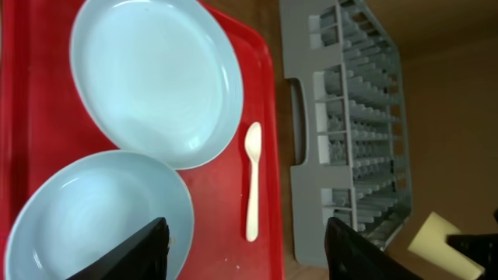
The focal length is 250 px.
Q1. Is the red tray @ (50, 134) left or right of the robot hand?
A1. left

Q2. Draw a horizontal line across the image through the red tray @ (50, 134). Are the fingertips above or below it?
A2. below

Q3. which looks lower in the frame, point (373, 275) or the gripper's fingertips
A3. point (373, 275)

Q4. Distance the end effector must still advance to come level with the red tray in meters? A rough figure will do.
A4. 0.10

